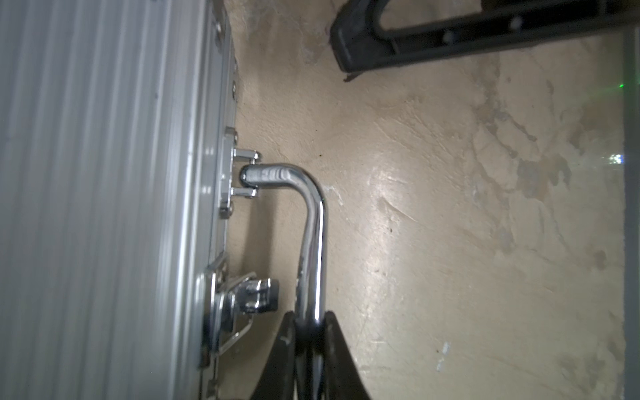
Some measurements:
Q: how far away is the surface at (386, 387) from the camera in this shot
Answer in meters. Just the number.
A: 0.116
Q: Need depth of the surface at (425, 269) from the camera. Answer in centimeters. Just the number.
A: 12.5
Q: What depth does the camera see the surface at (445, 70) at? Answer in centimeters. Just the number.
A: 13.5
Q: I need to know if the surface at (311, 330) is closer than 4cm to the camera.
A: No
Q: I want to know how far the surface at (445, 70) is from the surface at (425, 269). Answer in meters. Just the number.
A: 0.111
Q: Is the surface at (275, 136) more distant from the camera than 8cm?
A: Yes
